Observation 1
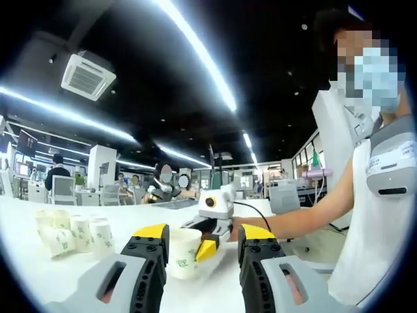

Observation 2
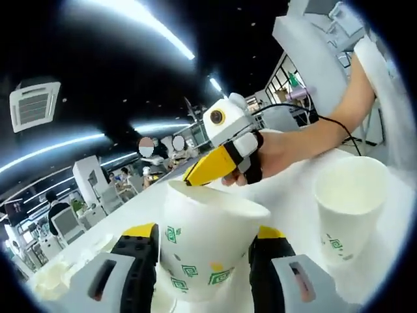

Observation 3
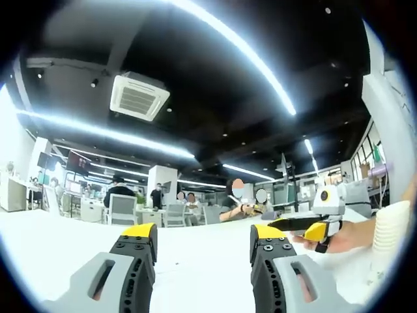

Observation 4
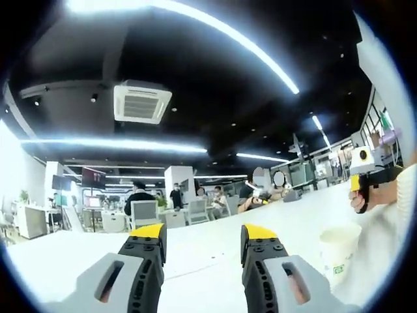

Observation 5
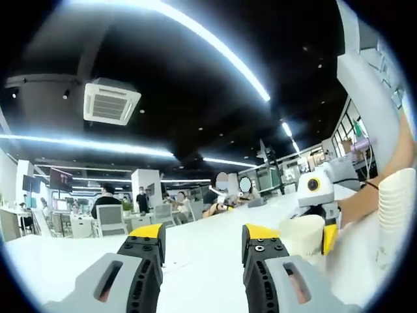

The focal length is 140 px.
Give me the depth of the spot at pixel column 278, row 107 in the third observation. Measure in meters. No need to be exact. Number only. 2.4
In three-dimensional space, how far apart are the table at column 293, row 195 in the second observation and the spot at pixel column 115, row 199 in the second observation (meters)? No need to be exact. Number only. 3.1
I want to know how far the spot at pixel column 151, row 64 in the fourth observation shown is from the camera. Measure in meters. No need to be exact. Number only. 1.6
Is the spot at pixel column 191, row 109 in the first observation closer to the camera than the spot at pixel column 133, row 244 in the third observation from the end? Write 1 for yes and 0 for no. 0
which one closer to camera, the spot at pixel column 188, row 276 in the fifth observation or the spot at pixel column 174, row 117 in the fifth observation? spot at pixel column 188, row 276 in the fifth observation
